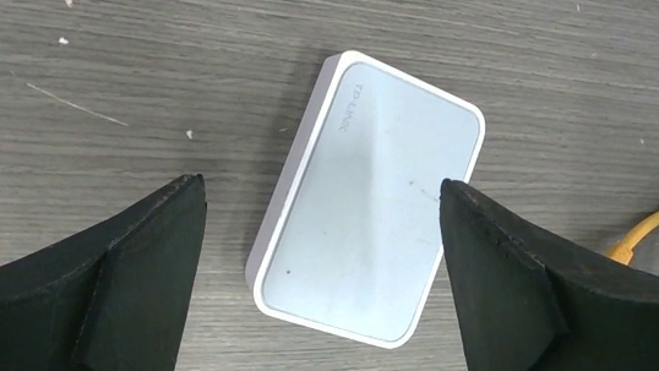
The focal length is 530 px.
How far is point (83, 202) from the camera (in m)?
0.194
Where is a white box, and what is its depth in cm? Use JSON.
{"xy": [346, 254], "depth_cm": 20.0}
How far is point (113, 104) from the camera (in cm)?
19.6
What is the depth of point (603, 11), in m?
0.260
